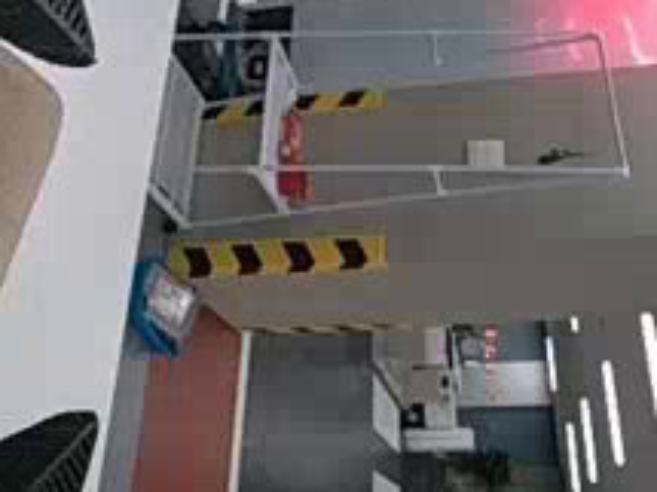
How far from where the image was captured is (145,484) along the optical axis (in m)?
2.29

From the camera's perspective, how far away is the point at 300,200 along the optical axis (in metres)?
2.33

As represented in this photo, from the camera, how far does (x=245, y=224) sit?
2383 millimetres

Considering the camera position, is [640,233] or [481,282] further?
[481,282]

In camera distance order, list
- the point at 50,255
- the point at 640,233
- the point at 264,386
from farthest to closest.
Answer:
the point at 264,386, the point at 640,233, the point at 50,255

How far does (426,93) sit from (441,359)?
251.82 inches

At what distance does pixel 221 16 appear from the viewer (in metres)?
2.94

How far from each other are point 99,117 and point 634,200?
1.94 meters

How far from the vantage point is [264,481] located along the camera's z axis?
11.211 ft

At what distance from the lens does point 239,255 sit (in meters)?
2.38

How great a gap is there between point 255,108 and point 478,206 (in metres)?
0.96

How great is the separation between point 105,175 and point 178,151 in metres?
1.86

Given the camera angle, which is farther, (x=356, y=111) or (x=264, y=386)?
(x=264, y=386)

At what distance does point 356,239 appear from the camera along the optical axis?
2.28 metres

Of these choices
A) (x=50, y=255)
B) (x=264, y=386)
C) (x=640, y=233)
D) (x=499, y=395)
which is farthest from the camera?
(x=499, y=395)

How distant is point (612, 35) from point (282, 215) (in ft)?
4.60

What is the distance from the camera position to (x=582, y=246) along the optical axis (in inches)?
83.44

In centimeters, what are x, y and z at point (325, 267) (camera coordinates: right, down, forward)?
(-0.7, 7.3, 231.2)

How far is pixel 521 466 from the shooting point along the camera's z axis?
12589 mm

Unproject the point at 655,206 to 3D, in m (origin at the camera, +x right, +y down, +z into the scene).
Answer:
(1.049, -0.127, 2.068)

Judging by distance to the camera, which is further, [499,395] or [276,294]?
[499,395]

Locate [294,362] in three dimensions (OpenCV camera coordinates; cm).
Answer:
(-19.8, 70.6, 407.4)

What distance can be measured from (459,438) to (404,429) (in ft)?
2.44
